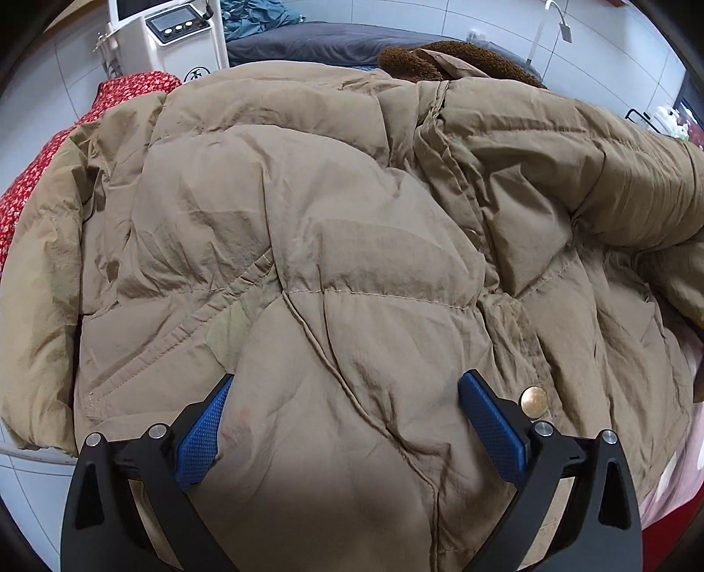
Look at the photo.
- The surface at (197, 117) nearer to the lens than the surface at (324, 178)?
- no
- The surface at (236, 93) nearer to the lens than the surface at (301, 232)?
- no
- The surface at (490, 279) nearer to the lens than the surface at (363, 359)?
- no
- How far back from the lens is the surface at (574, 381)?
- 0.099 meters
